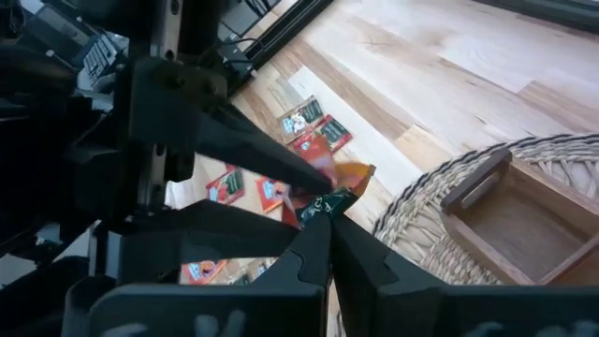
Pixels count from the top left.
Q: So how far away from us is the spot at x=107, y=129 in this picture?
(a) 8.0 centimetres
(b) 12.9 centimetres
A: b
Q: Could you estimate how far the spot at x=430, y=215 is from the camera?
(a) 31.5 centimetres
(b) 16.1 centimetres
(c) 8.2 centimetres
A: a
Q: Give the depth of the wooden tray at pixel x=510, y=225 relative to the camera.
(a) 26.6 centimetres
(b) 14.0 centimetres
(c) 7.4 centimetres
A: a
